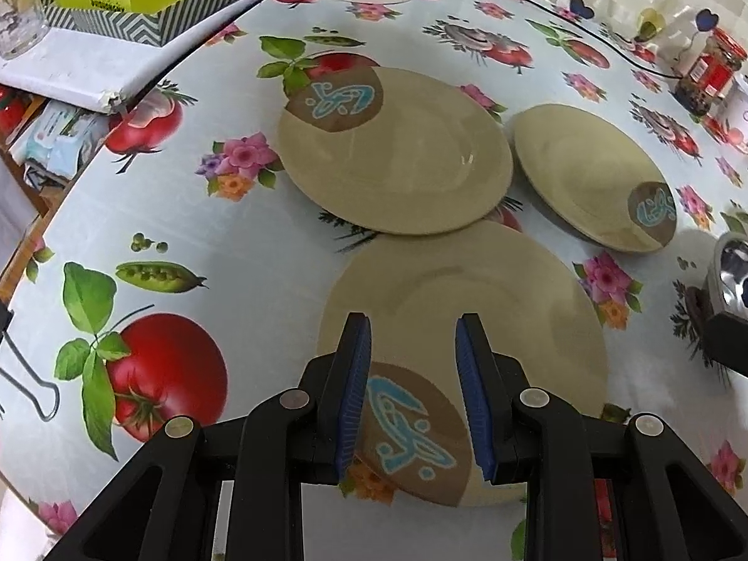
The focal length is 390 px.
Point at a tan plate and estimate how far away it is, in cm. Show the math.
Position in the image: (393, 150)
Edge pixels: (283, 110), (505, 192)
Span in the image = √((505 - 283)² + (192 - 110)²) = 237 px
True span ≈ 14.6 cm
Depth = focal length × true span / span in the image = 390 × 14.6 / 237 = 24.0 cm
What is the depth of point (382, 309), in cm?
18.0
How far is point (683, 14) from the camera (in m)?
0.42
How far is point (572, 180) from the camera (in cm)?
26.1
